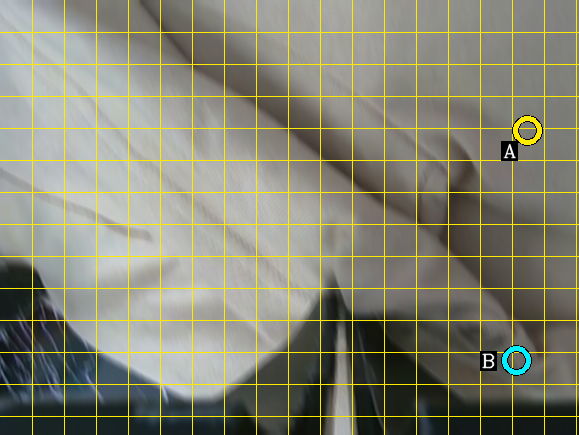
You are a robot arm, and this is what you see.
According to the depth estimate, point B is 11 cm from the camera.
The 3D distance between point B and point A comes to 5 cm.
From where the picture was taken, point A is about 10 cm away.
